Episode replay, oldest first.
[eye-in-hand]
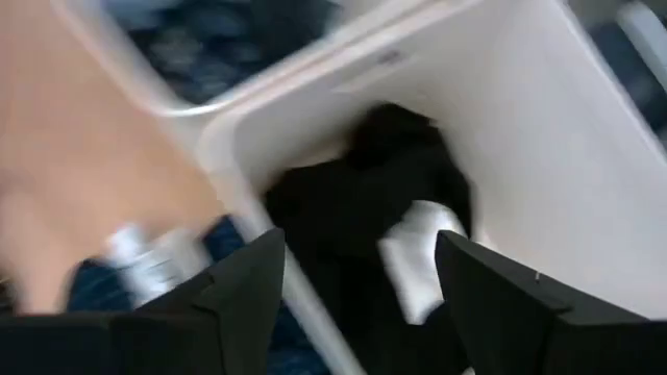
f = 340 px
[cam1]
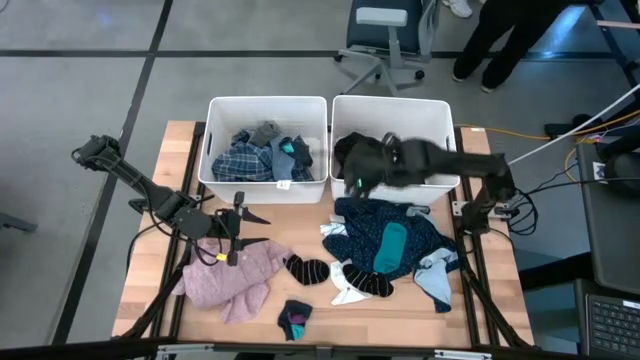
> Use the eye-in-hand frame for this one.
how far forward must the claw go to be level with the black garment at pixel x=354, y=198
7.7 inches along the approach axis.
